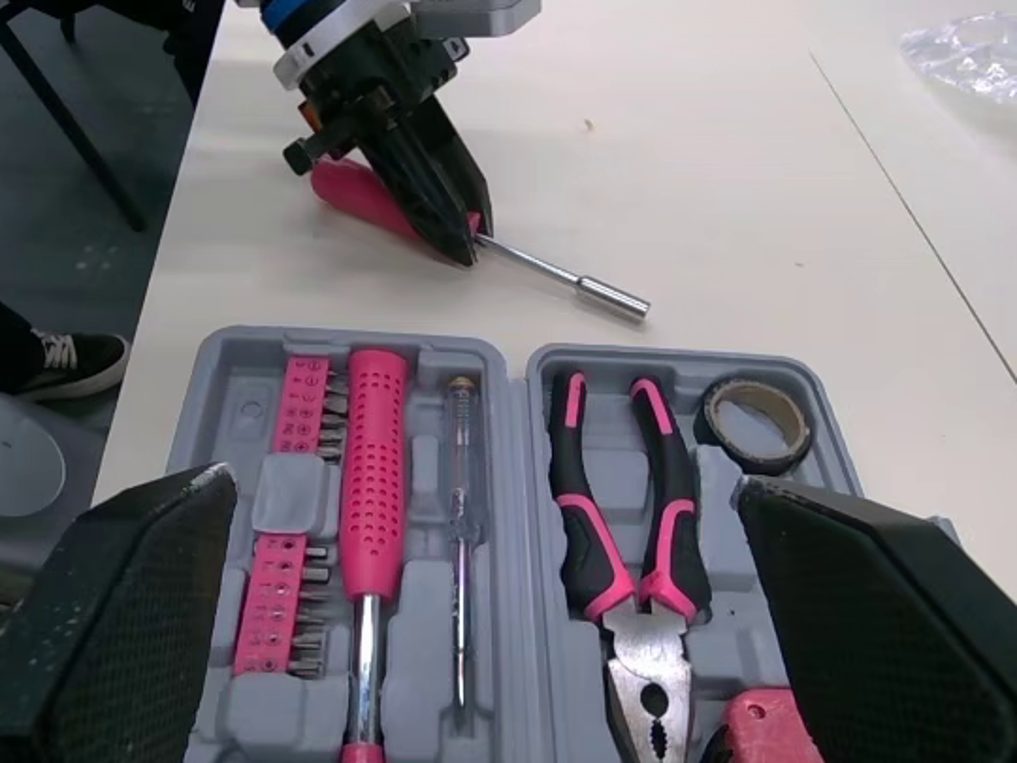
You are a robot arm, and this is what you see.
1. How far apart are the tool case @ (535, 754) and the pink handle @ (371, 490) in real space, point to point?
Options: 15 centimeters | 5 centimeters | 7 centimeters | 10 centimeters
10 centimeters
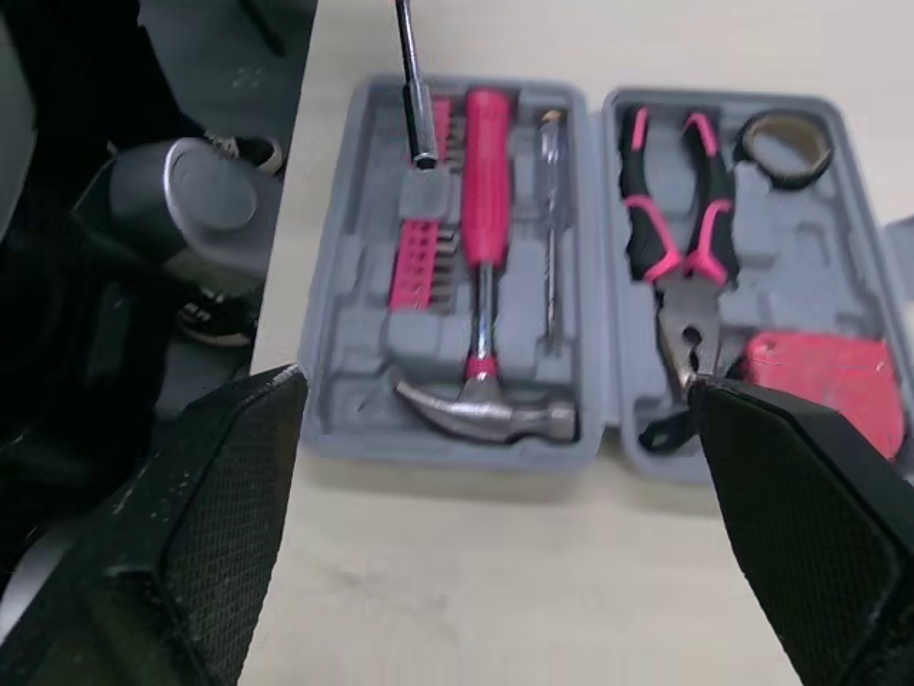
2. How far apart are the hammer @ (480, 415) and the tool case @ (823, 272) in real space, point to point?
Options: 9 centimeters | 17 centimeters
17 centimeters
